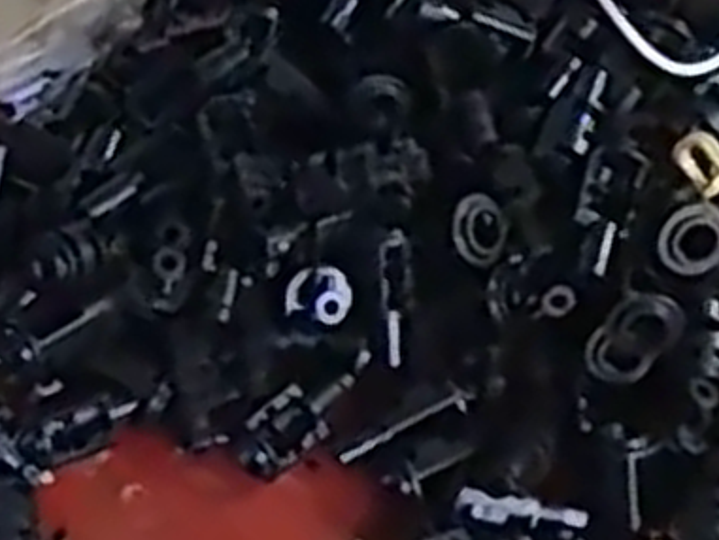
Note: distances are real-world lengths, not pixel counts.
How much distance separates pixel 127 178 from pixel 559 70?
0.182 m

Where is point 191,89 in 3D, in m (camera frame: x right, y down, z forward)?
(-0.069, -0.074, 0.582)

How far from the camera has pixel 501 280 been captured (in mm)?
556

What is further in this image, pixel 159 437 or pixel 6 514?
pixel 159 437

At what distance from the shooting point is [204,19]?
0.612 meters

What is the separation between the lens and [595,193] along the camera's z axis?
554mm

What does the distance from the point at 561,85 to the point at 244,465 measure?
20.2cm

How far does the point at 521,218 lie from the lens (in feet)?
1.839

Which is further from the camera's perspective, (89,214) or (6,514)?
(89,214)

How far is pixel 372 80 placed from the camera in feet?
1.916

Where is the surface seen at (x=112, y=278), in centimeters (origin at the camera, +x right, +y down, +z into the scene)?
(-9.6, 0.3, 54.8)

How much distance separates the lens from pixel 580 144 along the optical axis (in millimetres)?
578

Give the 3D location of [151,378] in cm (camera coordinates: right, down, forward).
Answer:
(-8.0, 4.2, 54.4)

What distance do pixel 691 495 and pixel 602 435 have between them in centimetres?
3.9

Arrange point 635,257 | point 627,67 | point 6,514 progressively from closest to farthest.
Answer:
point 6,514, point 635,257, point 627,67

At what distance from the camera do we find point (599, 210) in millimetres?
550

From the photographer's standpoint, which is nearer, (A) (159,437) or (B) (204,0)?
(A) (159,437)

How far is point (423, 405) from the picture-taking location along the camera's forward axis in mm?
548

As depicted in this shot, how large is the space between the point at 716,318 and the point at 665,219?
4.4cm

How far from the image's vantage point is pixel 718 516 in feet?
1.754

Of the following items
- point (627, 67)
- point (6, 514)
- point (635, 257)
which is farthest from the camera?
point (627, 67)

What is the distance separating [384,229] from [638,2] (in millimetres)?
151

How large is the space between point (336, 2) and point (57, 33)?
0.414 feet
